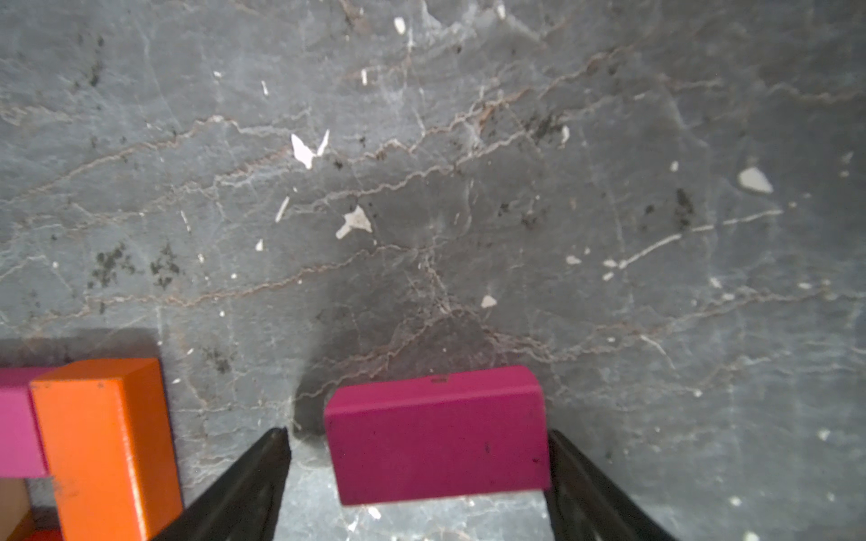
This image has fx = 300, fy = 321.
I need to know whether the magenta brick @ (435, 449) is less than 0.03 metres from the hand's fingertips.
yes
